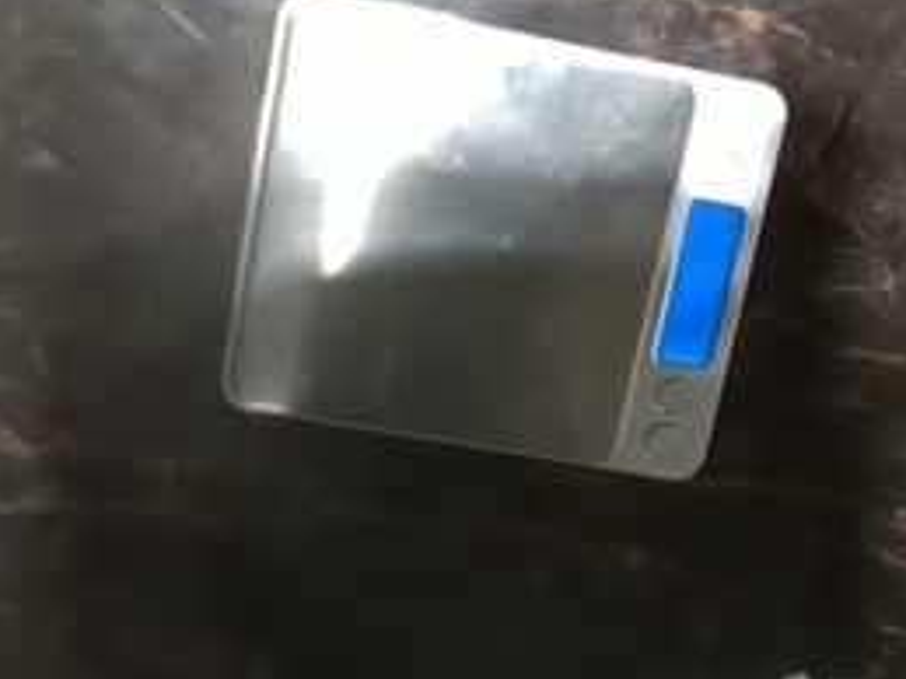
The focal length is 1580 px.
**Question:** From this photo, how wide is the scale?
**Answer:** 12.8cm

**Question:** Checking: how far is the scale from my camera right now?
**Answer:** 39.9cm

